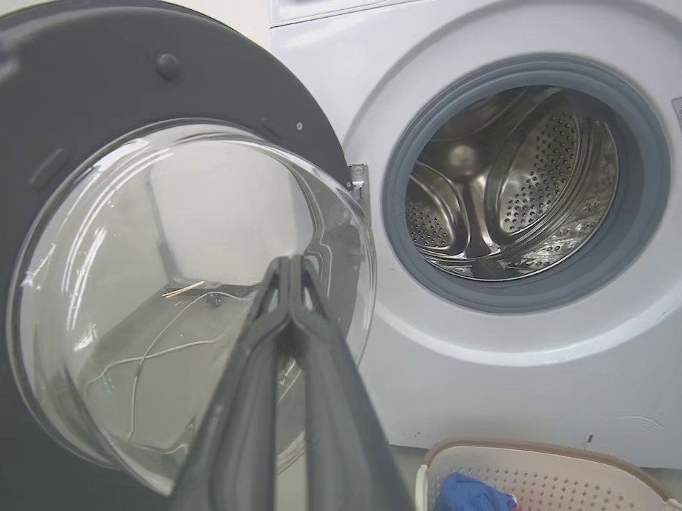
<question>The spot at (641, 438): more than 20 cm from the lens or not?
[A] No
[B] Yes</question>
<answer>[B]</answer>
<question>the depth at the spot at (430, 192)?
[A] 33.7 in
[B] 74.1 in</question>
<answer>[A]</answer>
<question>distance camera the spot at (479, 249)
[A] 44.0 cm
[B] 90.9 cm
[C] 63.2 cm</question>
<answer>[B]</answer>
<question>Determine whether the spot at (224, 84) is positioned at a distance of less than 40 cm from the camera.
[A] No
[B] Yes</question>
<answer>[B]</answer>
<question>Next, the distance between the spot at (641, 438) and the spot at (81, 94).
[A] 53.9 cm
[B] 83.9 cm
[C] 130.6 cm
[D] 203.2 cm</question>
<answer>[B]</answer>
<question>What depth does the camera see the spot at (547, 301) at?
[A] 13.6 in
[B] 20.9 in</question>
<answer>[B]</answer>
